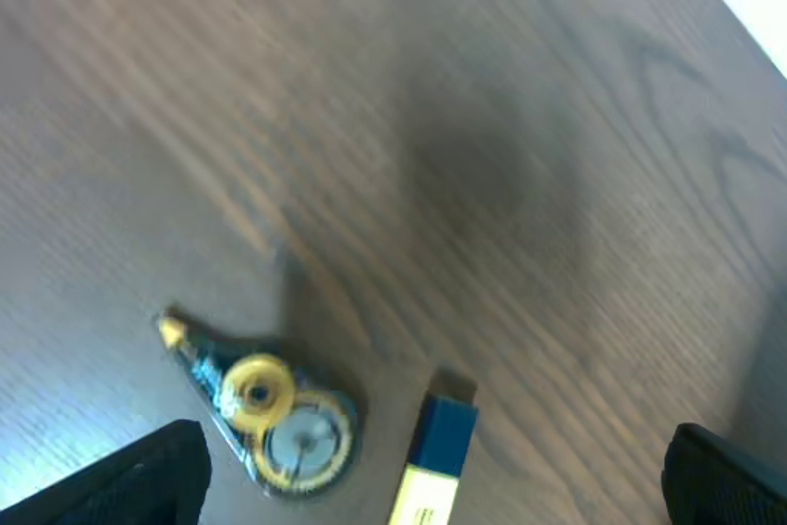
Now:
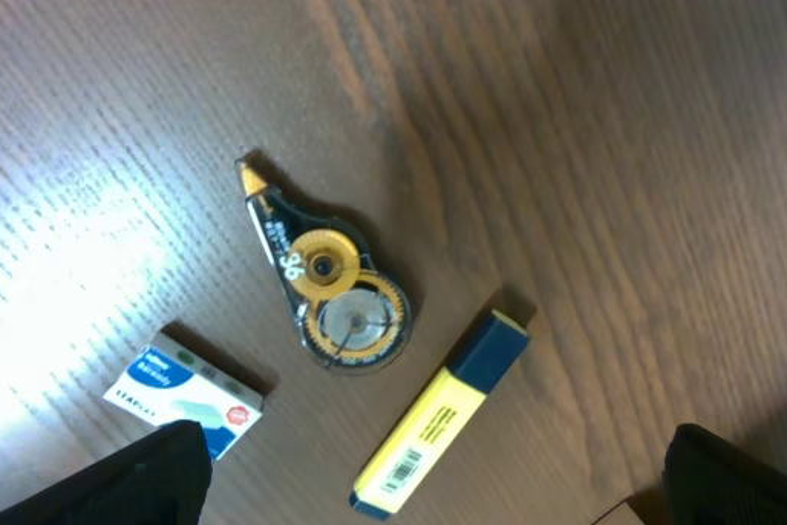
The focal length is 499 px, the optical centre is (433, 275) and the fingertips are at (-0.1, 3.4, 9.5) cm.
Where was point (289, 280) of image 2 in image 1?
[226, 419]
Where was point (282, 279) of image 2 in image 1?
[218, 420]
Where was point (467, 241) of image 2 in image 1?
[390, 337]
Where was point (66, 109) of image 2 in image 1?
out of view
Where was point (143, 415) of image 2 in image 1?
out of view
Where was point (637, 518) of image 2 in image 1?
out of view
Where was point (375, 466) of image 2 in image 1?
out of view
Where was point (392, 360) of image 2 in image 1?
[354, 477]
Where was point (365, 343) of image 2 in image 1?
[319, 462]
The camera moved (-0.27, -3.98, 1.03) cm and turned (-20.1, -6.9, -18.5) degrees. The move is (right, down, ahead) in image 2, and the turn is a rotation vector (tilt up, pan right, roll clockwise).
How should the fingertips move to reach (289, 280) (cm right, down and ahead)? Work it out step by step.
Match in image 1: (226, 419)
Lens distortion: small
Corrected for the turn = (226, 419) rotated by (20.1, 6.9, 18.5) degrees = (290, 182)
Parallax in y = 182 - 280 = -98 px
Pixels from centre = 182 - 275 = -93 px
Depth = (focal length · move down - pixels from centre · move ahead) / parallax = (499 · (-3.98) - (-93) · 1.03) / (-98) = (-1986.02 - (-95.79)) / (-98) = -1890.23 / (-98) = 19.3 cm
Right of the camera = (x - centre x) · depth / focal length = (289 - 433) · 19.3 / 499 = -5.6 cm
Down from the camera = (y - centre y) · depth / focal length = (280 - 275) · 19.3 / 499 = 0.2 cm
From the fingertips = (right, down, depth) - fingertips = (-5.6, 0.2, 19.3) - (-0.1, 3.4, 9.5) = (-5.5, -3.2, 9.8) cm
Between the fingers? no
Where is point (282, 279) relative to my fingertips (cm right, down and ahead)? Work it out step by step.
Match in image 1: (218, 420)
Lens distortion: small
Corrected for the turn = (218, 420) rotated by (20.1, 6.9, 18.5) degrees = (283, 180)
Parallax in y = 180 - 279 = -99 px
Pixels from centre = 180 - 275 = -95 px
Depth = (focal length · move down - pixels from centre · move ahead) / parallax = (499 · (-3.98) - (-95) · 1.03) / (-99) = (-1986.02 - (-97.85)) / (-99) = -1888.17 / (-99) = 19.1 cm
Right of the camera = (x - centre x) · depth / focal length = (282 - 433) · 19.1 / 499 = -5.8 cm
Down from the camera = (y - centre y) · depth / focal length = (279 - 275) · 19.1 / 499 = 0.2 cm
From the fingertips = (right, down, depth) - fingertips = (-5.8, 0.2, 19.1) - (-0.1, 3.4, 9.5) = (-5.7, -3.2, 9.6) cm
Between the fingers? no
